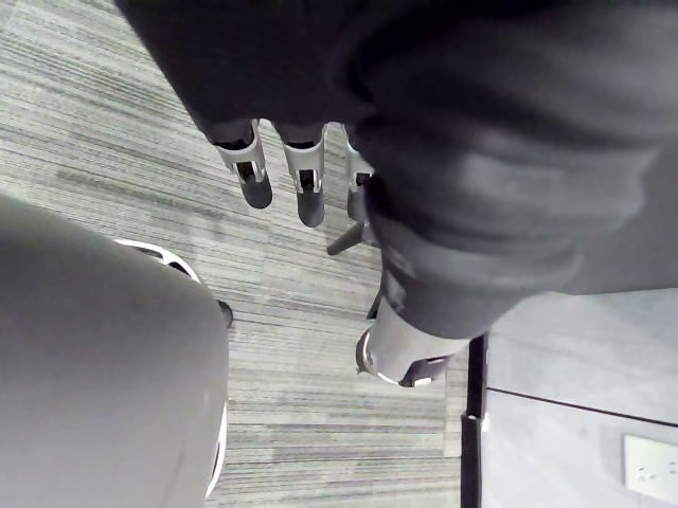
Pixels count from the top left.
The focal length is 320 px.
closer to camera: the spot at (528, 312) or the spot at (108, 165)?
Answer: spot at (108, 165)
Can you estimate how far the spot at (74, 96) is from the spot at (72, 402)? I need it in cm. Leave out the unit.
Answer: 64.1
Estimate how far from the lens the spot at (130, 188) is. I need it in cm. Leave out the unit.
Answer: 53.4
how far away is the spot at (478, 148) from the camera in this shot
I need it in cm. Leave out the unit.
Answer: 6.0
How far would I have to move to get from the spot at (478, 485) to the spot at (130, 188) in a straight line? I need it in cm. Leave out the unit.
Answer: 93.2
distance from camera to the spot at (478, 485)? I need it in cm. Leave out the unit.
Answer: 73.4
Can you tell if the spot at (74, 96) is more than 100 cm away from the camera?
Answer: no
